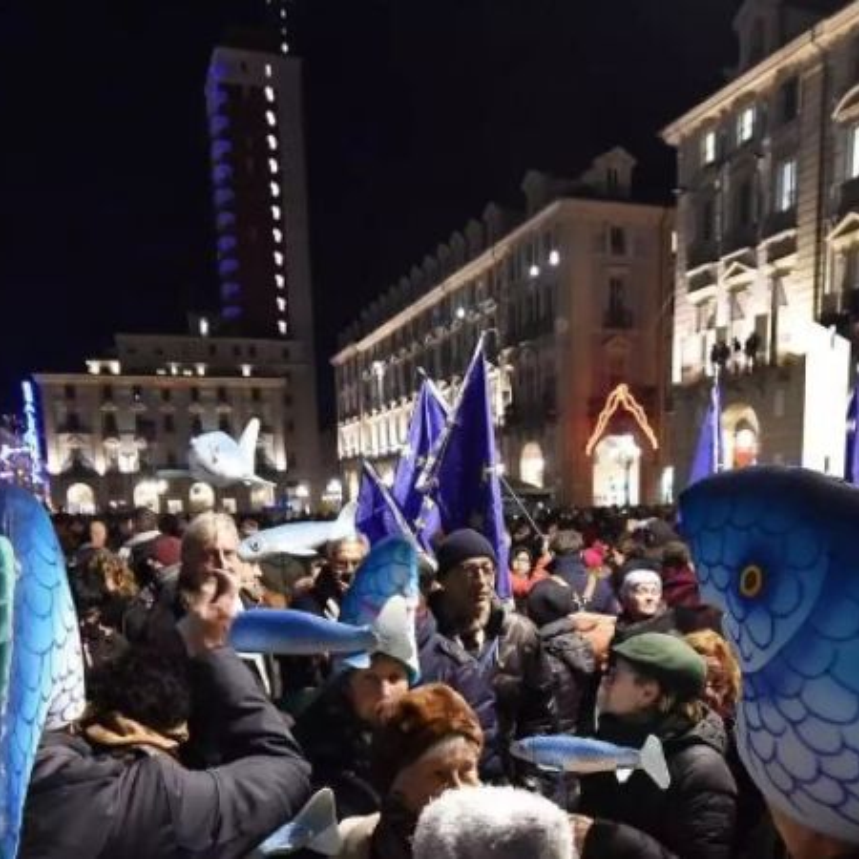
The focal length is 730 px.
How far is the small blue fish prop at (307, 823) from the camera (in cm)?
185.7
